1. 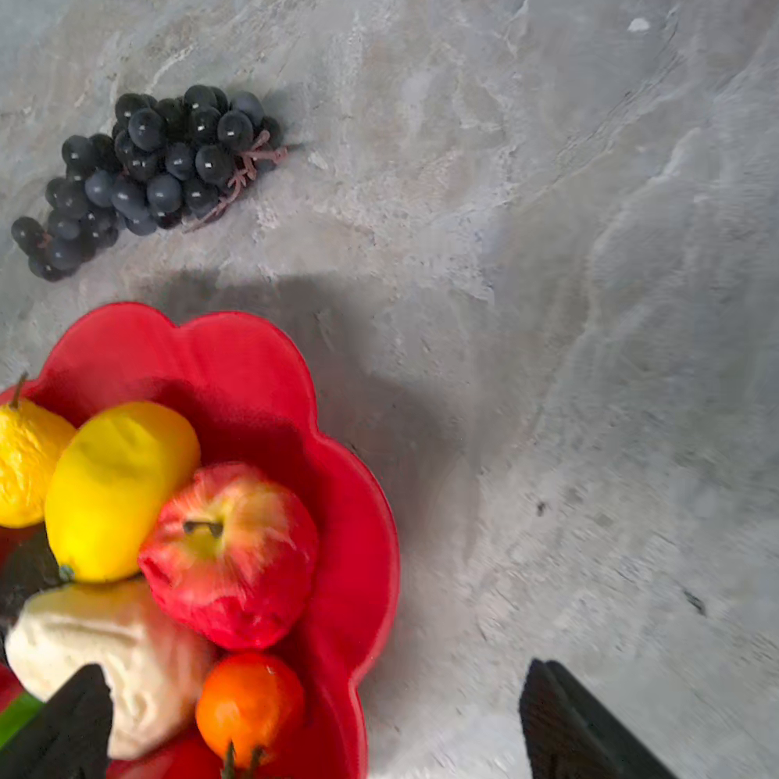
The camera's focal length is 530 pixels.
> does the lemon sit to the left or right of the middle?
left
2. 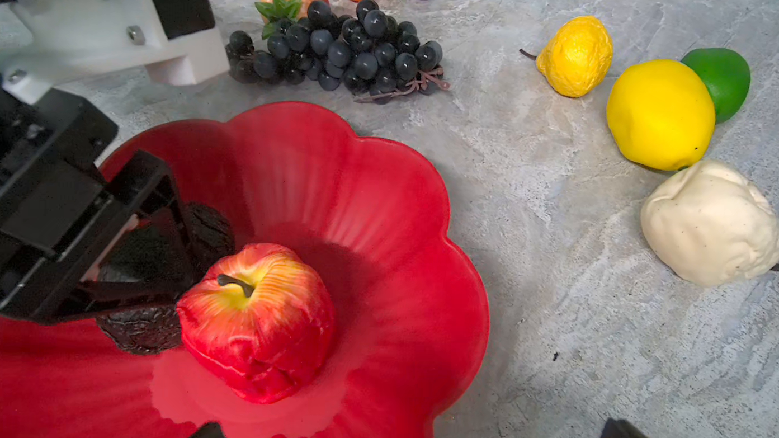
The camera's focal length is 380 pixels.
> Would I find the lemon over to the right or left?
right
